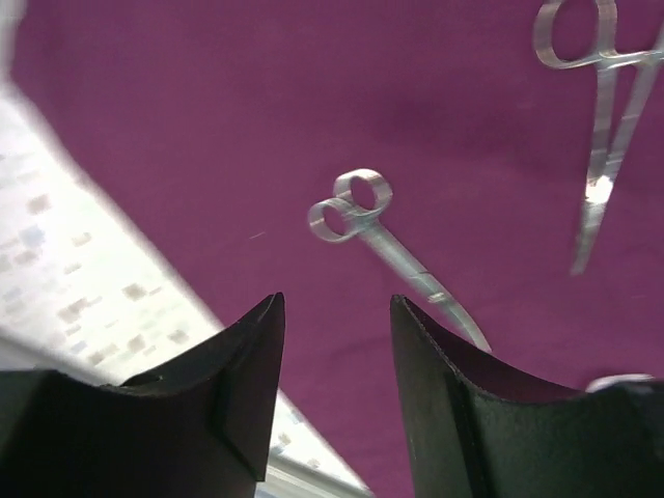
Does the end effector have to travel left to line up with the plum-purple cloth @ <218, 116>?
A: No B: Yes
B: Yes
4 centimeters forward along the gripper axis — would that still leave it short of the scissors @ <360, 220>?
A: Yes B: No
A: Yes
How far in front of the tool tip does the plum-purple cloth @ <218, 116> sit along the gripper's pointing direction, ignoring sideways offset?
A: 13.3 centimeters B: 24.4 centimeters
A: 13.3 centimeters
Which way is the scissors @ <360, 220> from the fingertips, left or right, and how far in cm?
1.3 centimeters right.
